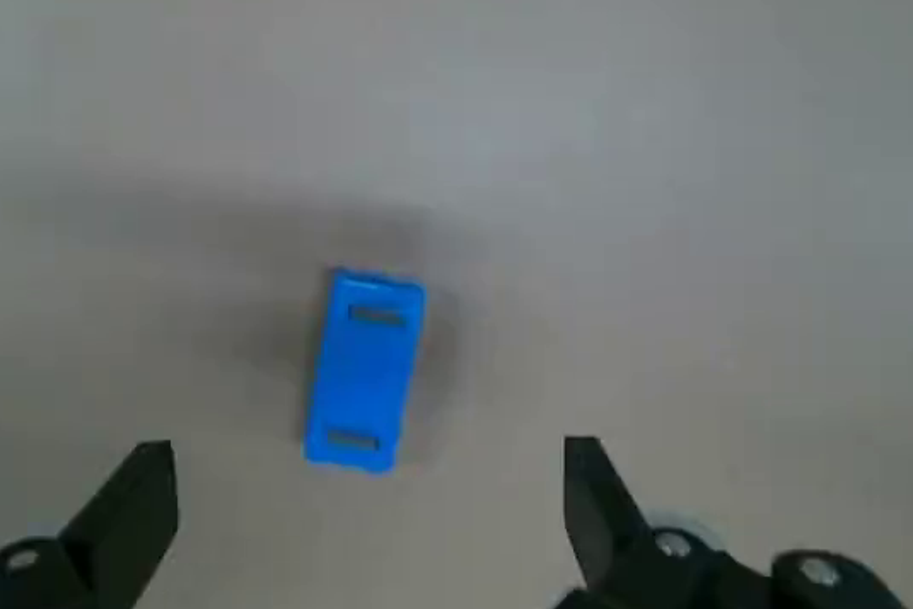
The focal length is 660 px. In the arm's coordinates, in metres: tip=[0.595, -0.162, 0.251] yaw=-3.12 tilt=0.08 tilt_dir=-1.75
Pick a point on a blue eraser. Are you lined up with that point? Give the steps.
Blue eraser: pixel (372, 311)
Where the gripper would land: (392, 293)
Gap right in the image ≈ -0.011 m
Gap up in the image ≈ -0.011 m
Image right, in the arm's axes = (cos(yaw), sin(yaw)) = (cos(-3.12), sin(-3.12)) = (-1.000, -0.022)
Image up, in the arm's axes = (-sin(yaw), cos(yaw)) = (0.022, -1.000)
Move = gap right × image right + gap up × image up = -0.011 × (-1.000, -0.022) + (-0.011) × (0.022, -1.000) = (0.011, 0.011) m
Target = tip + move = (0.595, -0.162) + (0.011, 0.011) = (0.606, -0.151) m
Distance to move = √(0.011² + 0.011²) = 0.016 m
Lined up (within 0.02 m)? 0.016 < 0.02, so yes
